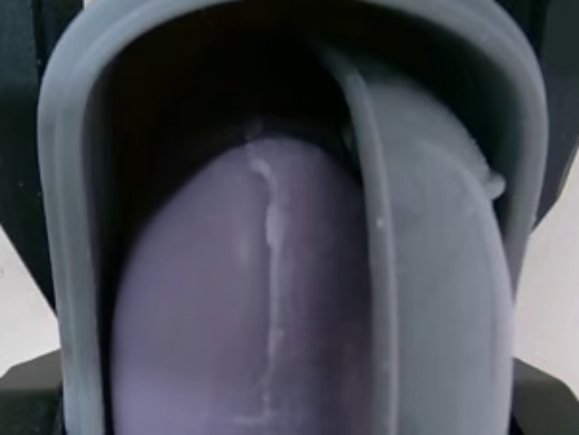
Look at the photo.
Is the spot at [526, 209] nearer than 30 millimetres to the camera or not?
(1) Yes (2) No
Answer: (2) No
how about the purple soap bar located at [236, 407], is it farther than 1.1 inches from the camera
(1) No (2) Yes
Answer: (2) Yes
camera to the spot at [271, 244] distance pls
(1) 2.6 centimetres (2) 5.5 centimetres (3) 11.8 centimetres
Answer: (2) 5.5 centimetres
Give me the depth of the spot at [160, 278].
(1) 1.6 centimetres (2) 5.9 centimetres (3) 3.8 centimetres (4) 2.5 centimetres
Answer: (2) 5.9 centimetres
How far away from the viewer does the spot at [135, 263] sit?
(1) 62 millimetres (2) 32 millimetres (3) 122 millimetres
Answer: (1) 62 millimetres
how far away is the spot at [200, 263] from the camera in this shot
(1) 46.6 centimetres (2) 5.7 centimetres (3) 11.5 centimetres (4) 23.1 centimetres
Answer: (2) 5.7 centimetres
